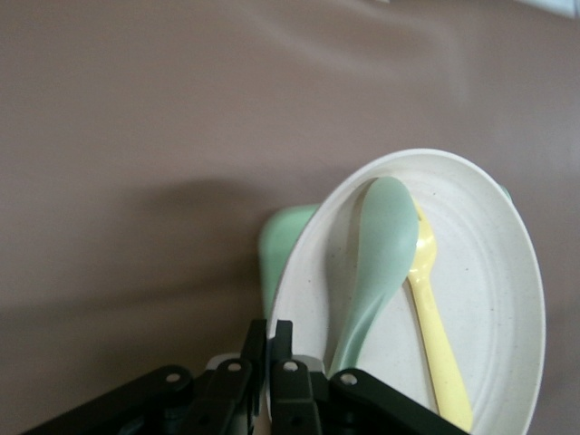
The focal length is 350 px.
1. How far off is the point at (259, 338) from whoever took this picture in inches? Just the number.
5.7
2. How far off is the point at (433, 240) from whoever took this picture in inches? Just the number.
7.4
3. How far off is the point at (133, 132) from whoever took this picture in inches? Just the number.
10.3
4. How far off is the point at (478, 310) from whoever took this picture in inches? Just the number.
8.1
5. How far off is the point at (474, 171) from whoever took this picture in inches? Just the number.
7.2
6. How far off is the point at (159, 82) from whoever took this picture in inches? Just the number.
10.6
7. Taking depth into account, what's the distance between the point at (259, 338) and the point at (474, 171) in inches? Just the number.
5.4
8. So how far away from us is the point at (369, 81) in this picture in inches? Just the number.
14.4
